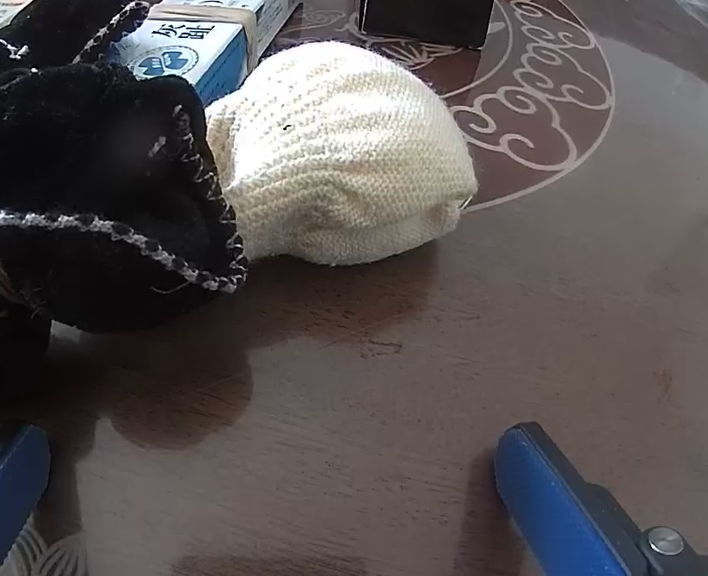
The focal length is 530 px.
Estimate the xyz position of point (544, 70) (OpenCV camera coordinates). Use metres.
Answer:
(0.091, -0.098, 0.220)

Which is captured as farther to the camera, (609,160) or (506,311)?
(609,160)

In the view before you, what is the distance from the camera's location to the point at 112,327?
88 millimetres

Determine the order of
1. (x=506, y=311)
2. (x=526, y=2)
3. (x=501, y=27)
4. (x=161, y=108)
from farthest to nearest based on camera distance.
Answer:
1. (x=526, y=2)
2. (x=501, y=27)
3. (x=506, y=311)
4. (x=161, y=108)

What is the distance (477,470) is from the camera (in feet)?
0.382

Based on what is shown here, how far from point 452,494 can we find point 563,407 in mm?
38

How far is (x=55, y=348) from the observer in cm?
11.7

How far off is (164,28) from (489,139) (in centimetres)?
12.1

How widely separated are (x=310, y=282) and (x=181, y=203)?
5.3 centimetres

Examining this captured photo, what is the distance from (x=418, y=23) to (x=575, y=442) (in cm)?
17.5

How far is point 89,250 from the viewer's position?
0.255 feet

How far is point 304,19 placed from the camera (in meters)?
0.217

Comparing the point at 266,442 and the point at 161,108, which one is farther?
the point at 266,442

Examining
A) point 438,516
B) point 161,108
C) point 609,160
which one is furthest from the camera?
point 609,160

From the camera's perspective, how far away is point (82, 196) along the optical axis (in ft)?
0.255

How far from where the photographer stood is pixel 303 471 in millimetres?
112

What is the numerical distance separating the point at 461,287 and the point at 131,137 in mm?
96

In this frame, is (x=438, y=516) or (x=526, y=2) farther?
(x=526, y=2)

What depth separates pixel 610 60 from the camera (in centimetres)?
23.9

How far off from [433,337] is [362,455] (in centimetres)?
3.6

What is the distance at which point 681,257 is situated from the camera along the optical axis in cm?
16.5

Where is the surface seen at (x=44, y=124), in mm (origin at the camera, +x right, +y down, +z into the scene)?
(-50, -27, 73)

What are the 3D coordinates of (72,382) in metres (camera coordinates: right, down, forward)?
(-0.067, 0.024, 0.114)
